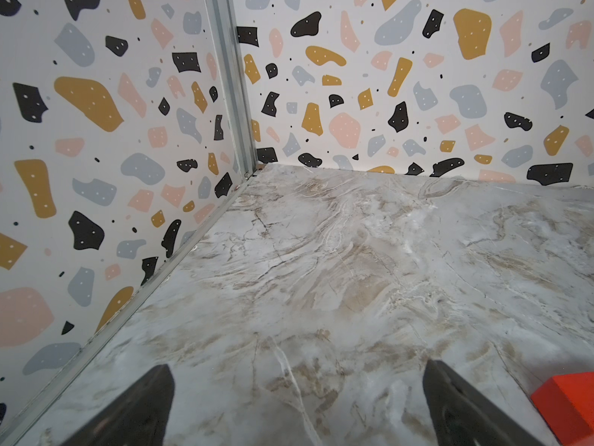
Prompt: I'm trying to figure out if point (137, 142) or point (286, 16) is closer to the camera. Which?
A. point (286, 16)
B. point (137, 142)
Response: B.

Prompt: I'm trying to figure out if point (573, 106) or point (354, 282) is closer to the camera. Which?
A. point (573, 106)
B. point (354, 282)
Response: B.

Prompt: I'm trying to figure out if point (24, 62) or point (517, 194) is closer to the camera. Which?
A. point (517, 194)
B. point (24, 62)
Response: B.

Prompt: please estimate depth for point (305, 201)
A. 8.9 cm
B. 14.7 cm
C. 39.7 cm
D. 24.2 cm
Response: C.

